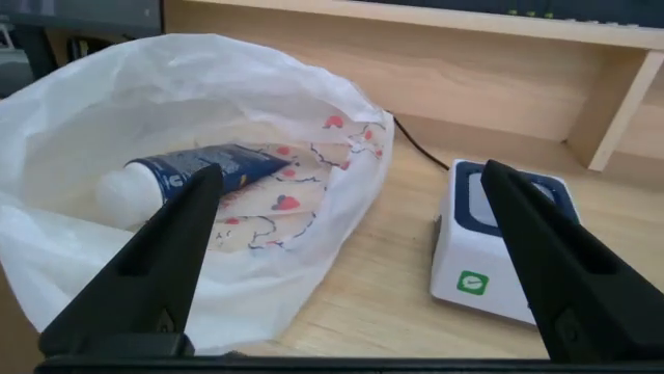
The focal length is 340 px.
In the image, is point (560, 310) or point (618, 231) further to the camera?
point (618, 231)

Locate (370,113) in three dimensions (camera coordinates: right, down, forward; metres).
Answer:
(0.046, -0.086, 0.389)

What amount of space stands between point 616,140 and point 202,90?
1.754ft

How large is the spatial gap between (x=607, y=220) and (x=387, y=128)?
0.877 ft

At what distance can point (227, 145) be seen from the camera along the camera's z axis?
1.344ft

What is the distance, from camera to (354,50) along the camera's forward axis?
58.8cm

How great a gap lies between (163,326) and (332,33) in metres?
0.590

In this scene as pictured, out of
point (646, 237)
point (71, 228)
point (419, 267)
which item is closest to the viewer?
point (71, 228)

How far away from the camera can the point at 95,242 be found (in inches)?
8.47

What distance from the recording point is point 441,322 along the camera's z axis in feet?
0.798

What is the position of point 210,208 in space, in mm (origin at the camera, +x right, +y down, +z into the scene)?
(-38, 6, 105)

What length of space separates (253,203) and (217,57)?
6.07 inches

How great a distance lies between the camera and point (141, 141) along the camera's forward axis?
34.3 cm

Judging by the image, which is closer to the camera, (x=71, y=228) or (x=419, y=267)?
(x=71, y=228)

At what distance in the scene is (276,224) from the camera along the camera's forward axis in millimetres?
314

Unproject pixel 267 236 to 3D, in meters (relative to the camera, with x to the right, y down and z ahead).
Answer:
(-0.057, 0.043, 0.300)

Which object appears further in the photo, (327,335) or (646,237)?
(646,237)

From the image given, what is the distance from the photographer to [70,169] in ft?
0.892

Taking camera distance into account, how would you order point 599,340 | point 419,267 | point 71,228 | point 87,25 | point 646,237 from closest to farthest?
point 599,340 → point 71,228 → point 419,267 → point 646,237 → point 87,25

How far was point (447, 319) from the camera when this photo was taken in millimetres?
246

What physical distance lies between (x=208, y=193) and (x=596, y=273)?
4.09 inches

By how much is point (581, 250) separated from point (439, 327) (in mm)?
180

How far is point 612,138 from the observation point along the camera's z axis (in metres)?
0.454
